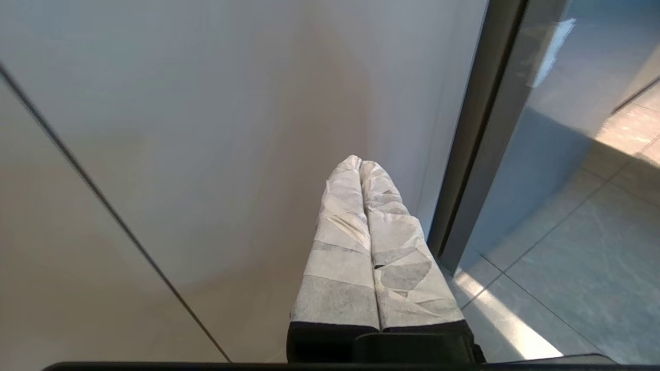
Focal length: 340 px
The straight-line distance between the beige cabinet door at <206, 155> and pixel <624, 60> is 33.2 in.
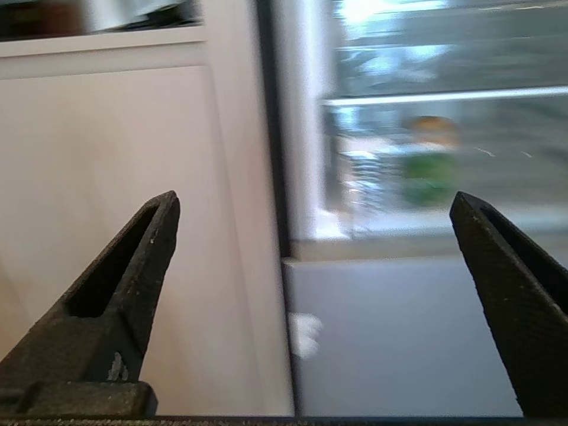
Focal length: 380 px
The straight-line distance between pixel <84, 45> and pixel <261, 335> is 21.8 in.
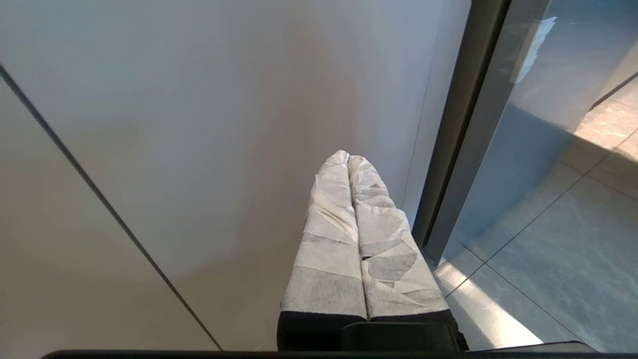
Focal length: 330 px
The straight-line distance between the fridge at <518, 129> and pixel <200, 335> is 27.0 in.
